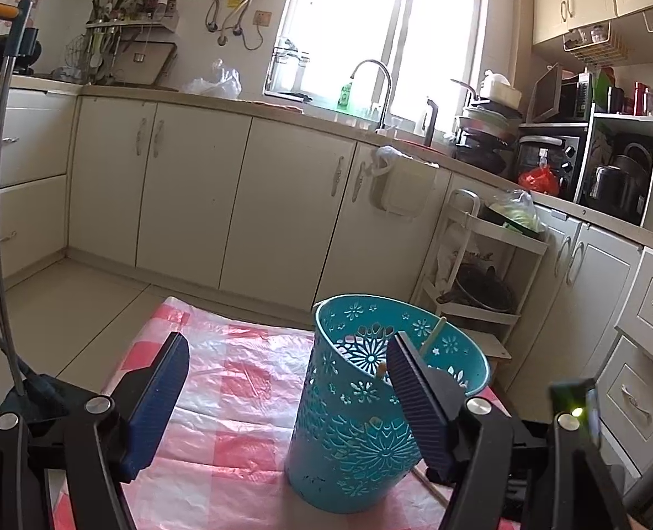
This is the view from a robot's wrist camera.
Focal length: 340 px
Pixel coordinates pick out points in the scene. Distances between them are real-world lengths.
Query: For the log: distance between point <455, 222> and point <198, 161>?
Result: 91.7 cm
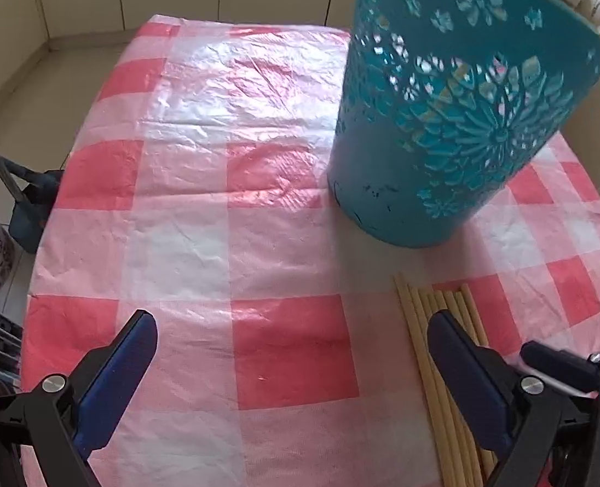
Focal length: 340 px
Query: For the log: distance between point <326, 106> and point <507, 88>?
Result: 18.1 cm
